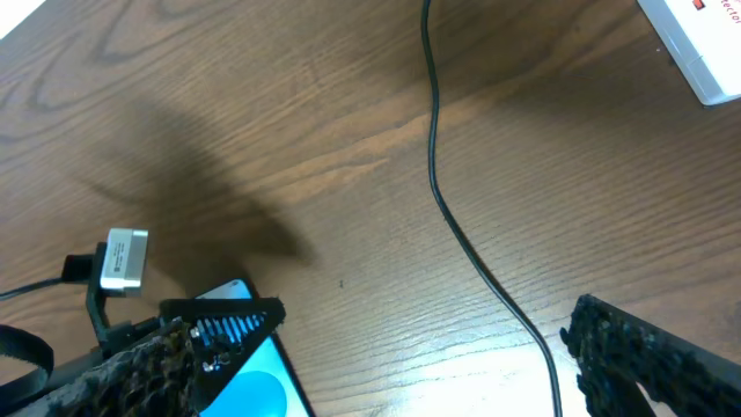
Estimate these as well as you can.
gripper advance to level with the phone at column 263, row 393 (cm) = 14.9
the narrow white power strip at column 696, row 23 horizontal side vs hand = right
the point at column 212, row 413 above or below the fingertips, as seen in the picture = below
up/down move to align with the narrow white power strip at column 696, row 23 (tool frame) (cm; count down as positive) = -7.8
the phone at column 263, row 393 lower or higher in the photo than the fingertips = lower
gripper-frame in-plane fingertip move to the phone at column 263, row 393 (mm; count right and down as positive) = [-89, 203]
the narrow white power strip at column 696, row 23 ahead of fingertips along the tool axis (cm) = 17.6
